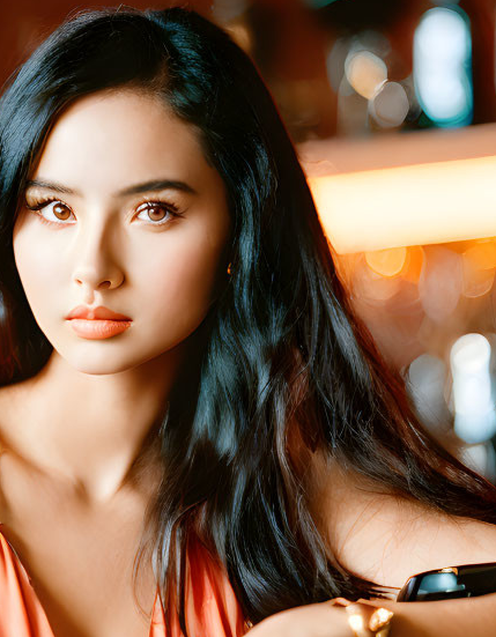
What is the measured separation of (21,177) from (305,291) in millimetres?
293

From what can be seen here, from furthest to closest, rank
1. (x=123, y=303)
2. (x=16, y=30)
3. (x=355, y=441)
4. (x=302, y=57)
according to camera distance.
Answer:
(x=16, y=30) > (x=302, y=57) > (x=355, y=441) > (x=123, y=303)

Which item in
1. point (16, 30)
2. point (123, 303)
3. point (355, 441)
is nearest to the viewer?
point (123, 303)

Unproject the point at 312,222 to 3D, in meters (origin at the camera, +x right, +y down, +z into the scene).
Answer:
(0.06, -0.09, 1.32)

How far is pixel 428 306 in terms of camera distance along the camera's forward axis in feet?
8.99

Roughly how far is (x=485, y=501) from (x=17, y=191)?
1.68 ft

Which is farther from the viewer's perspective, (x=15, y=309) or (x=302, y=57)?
(x=302, y=57)

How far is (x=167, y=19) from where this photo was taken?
126cm

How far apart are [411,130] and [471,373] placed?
0.47 meters

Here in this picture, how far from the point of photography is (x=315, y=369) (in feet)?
4.41

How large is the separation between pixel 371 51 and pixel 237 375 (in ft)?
5.07

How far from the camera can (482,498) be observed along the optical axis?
1.35m

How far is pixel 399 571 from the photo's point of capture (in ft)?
4.24

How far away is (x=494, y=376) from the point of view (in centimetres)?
262

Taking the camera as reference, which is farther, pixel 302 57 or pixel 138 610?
pixel 302 57

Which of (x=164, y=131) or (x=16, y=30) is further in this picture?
(x=16, y=30)

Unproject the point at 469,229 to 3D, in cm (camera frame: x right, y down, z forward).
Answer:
(41, -16, 268)

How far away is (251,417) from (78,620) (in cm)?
24

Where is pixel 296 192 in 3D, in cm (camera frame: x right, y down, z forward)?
(4, -11, 130)

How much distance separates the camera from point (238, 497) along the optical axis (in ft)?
4.25

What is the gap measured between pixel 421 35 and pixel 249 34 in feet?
1.33

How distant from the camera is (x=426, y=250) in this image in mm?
2783

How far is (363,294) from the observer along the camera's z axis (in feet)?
9.23
